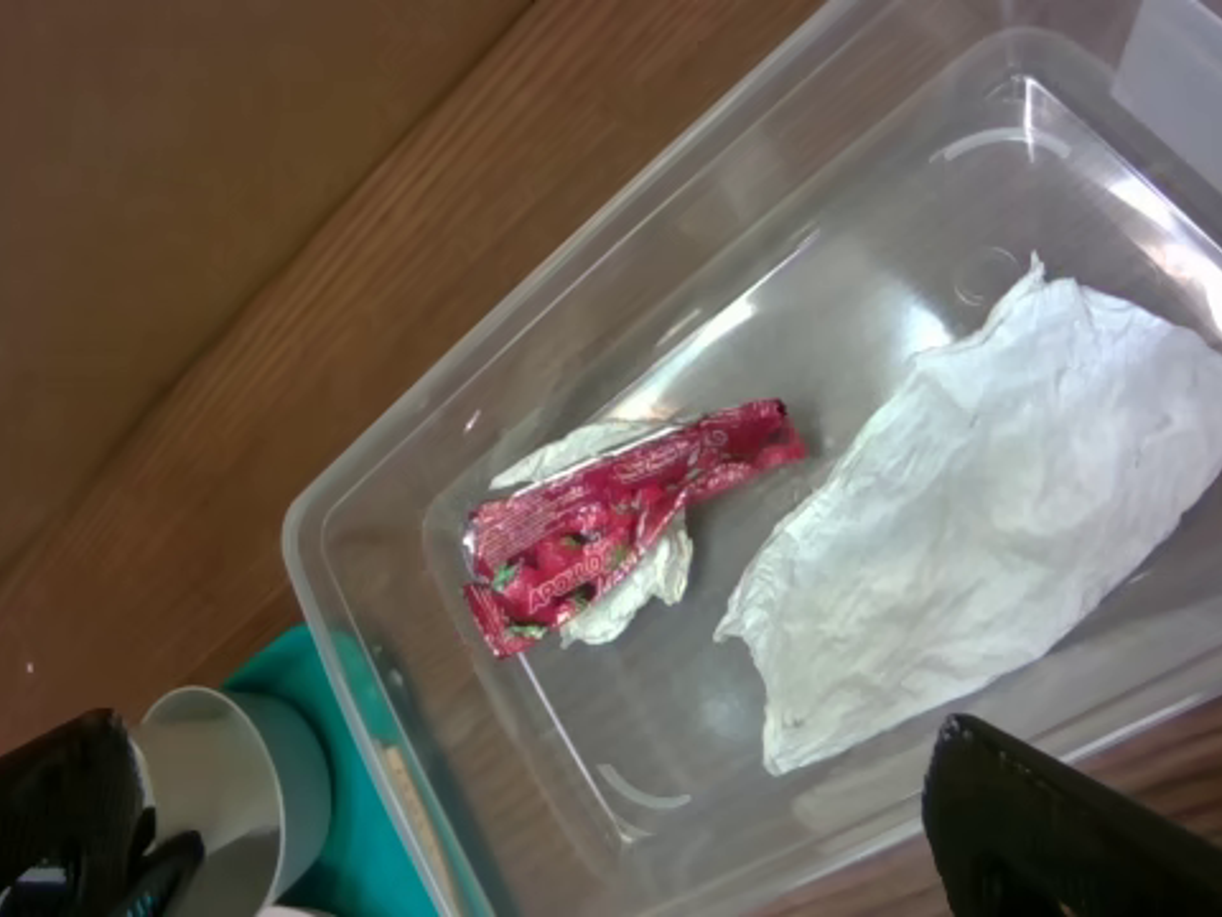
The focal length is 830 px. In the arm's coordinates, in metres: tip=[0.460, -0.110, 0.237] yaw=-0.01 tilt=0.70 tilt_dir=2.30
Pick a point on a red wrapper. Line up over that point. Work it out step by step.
Red wrapper: pixel (561, 538)
Going straight down, the gripper lands at: (847, 595)
Offset right in the picture ≈ -0.099 m
Offset up in the picture ≈ 0.018 m
Picture right, in the arm's axes = (cos(yaw), sin(yaw)) = (cos(-0.01), sin(-0.01)) = (1.000, -0.010)
Picture up, in the arm's axes = (-sin(yaw), cos(yaw)) = (0.010, 1.000)
Move = offset right × picture right + offset up × picture up = -0.099 × (1.000, -0.010) + 0.018 × (0.010, 1.000) = (-0.099, 0.019) m
New position = tip + move = (0.460, -0.110) + (-0.099, 0.019) = (0.361, -0.091) m
Length of the move = √((-0.099)² + 0.019²) = 0.101 m
Lined up already (within 0.02 m)? 0.101 ≥ 0.02, so no
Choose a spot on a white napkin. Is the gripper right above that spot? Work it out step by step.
White napkin: pixel (1052, 436)
Going straight down, the gripper lands at: (847, 595)
Offset right in the picture ≈ 0.062 m
Offset up in the picture ≈ 0.054 m
Picture right, in the arm's axes = (cos(yaw), sin(yaw)) = (cos(-0.01), sin(-0.01)) = (1.000, -0.010)
Picture up, in the arm's axes = (-sin(yaw), cos(yaw)) = (0.010, 1.000)
Move = offset right × picture right + offset up × picture up = 0.062 × (1.000, -0.010) + 0.054 × (0.010, 1.000) = (0.063, 0.053) m
New position = tip + move = (0.460, -0.110) + (0.063, 0.053) = (0.523, -0.057) m
Length of the move = √(0.063² + 0.053²) = 0.082 m
Lined up (within 0.02 m)? 0.082 ≥ 0.02, so no
